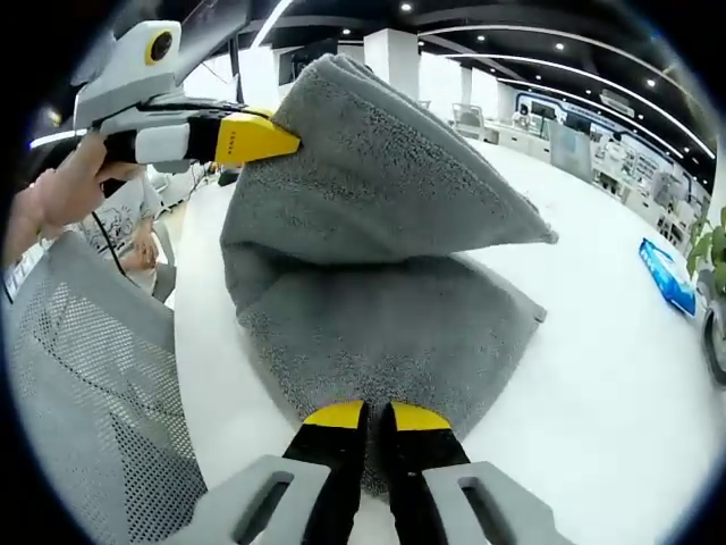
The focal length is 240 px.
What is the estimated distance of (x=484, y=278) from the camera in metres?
0.176

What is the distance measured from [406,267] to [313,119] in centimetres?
13.0

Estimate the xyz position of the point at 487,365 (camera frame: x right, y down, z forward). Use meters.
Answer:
(0.067, 0.044, 0.124)

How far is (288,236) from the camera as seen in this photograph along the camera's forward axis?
157 millimetres

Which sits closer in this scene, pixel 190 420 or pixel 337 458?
pixel 337 458

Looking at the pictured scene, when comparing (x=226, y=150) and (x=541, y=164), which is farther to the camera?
(x=541, y=164)

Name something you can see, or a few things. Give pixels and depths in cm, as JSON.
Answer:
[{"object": "grey towel", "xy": [386, 307], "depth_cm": 16.0}]

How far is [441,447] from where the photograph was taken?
2.63 inches

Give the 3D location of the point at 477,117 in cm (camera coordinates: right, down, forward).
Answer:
(117.3, -194.6, 198.8)

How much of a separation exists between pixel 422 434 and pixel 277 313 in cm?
12.3

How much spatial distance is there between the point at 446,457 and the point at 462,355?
7.5 centimetres

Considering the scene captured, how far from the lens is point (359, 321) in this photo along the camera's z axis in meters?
0.151

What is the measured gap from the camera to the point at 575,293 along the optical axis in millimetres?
179

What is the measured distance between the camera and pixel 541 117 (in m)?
3.100

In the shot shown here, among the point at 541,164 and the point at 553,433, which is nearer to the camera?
the point at 553,433

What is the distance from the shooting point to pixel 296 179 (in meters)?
0.125

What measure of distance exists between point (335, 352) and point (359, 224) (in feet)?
0.271

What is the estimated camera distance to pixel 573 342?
0.463 feet
